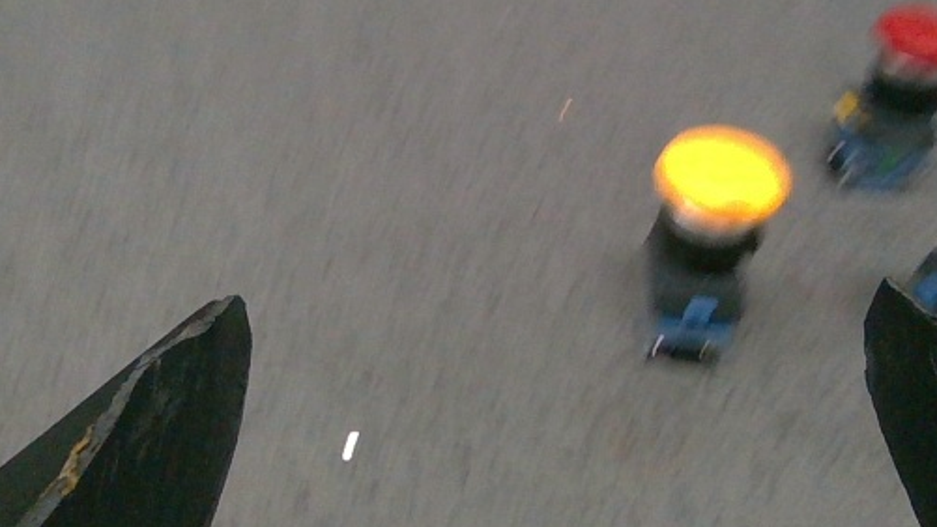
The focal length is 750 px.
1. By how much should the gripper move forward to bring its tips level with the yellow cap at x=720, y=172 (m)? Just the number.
0.113
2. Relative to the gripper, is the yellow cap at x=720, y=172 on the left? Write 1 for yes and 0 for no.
0
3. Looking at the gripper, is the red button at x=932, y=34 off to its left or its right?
right
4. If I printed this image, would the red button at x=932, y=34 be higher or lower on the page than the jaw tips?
higher
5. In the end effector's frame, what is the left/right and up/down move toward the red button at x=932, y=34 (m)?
0.170 right, 0.034 down
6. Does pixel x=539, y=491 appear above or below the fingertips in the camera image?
below
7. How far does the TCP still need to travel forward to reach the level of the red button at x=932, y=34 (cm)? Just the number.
19.8
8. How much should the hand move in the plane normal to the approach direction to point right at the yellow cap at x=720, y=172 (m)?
0.064 right, 0.046 down
